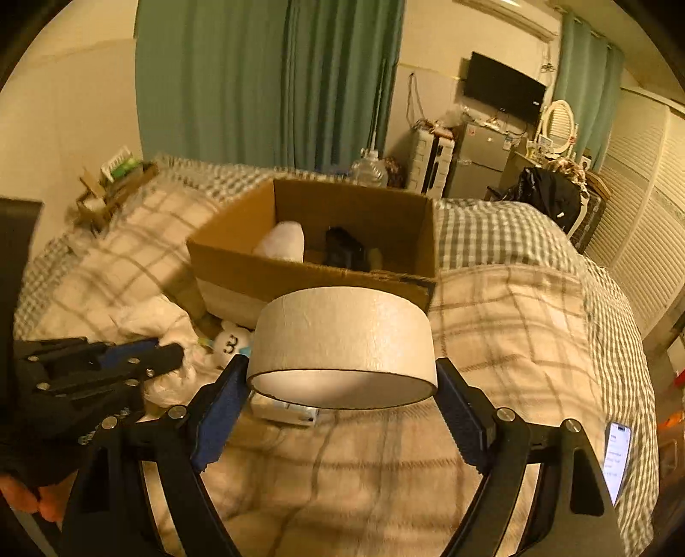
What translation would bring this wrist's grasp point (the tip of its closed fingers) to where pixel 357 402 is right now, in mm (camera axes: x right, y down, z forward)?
(7, 28, 11)

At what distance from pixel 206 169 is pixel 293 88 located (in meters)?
1.93

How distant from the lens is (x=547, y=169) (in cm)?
99.6

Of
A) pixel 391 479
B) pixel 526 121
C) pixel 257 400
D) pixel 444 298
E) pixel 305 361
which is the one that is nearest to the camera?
pixel 305 361

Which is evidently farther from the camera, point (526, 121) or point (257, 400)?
point (526, 121)

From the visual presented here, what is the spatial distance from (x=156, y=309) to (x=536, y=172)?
1.54 meters

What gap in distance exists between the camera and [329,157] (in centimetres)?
217.1

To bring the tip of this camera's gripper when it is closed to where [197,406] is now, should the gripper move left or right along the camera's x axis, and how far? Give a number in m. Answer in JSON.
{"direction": "left", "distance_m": 0.048}

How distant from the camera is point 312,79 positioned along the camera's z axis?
5.508 feet

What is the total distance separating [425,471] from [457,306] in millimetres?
195

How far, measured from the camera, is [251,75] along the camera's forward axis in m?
1.23

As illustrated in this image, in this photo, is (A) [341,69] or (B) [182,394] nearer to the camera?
(B) [182,394]

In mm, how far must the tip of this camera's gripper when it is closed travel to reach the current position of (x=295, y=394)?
33

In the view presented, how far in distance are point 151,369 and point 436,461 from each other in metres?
0.18

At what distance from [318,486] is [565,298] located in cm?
36.0

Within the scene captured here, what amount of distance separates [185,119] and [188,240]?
1127 mm

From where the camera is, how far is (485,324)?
24.0 cm

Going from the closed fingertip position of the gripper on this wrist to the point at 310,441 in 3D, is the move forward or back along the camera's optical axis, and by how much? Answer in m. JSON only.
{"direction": "forward", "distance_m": 0.041}

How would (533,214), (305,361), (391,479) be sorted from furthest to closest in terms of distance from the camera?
(533,214) > (391,479) > (305,361)

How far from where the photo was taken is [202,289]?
23.1 cm

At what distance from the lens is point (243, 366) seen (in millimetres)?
98

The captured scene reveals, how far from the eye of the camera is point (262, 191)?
1.042ft

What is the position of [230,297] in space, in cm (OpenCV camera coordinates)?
(-10.1, 0.9, 22.4)

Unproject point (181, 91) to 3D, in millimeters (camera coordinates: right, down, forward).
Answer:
(-702, -855, 749)

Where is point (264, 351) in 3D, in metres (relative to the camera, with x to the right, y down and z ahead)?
(-0.028, 0.023, 0.089)

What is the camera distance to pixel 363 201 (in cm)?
32.7
